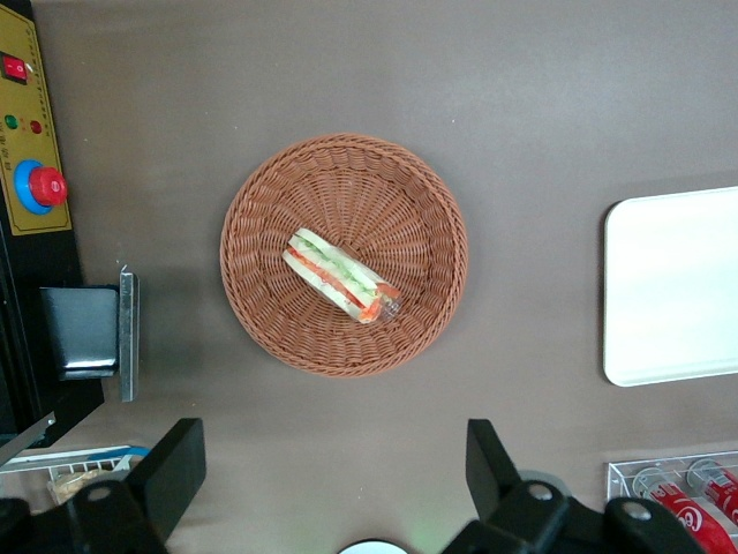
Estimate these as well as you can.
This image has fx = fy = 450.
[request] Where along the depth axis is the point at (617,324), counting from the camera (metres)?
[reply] About 0.615 m.
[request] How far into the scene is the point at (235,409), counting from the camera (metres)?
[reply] About 0.628 m.
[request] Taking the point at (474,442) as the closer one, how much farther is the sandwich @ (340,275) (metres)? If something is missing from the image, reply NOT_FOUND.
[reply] About 0.354 m.
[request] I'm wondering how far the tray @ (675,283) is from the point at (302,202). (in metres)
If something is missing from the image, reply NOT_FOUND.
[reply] About 0.512 m.
